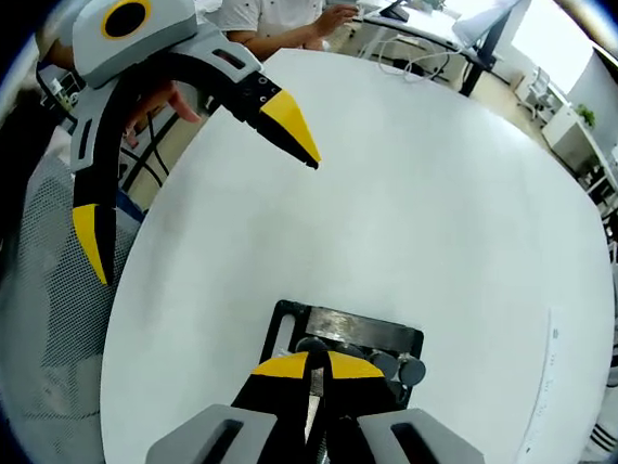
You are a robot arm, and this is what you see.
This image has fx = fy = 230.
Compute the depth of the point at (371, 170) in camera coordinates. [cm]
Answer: 25.4 centimetres
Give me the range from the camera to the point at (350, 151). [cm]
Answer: 26.6 centimetres
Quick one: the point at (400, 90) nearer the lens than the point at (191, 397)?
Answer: no
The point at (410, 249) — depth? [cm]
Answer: 21.5 centimetres
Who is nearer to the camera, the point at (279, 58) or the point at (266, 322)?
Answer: the point at (266, 322)
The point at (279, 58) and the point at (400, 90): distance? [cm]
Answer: 25.8 centimetres
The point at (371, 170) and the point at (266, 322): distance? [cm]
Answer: 19.8 centimetres
